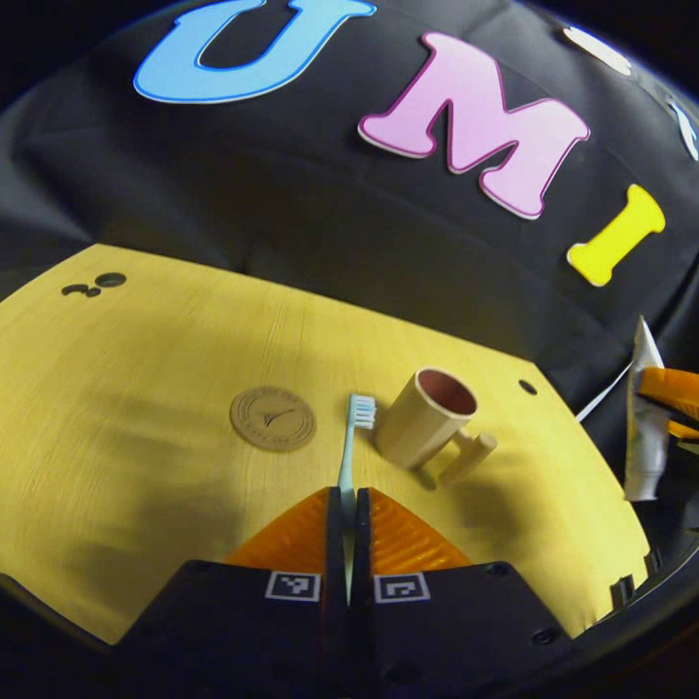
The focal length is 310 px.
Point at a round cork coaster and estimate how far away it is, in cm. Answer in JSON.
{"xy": [273, 418], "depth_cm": 31.0}
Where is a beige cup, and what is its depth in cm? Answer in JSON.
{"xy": [423, 419], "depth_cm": 27.1}
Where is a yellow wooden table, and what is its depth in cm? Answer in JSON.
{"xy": [101, 388], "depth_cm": 23.8}
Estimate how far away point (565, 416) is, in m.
0.586
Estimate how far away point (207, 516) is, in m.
0.194
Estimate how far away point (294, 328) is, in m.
0.474
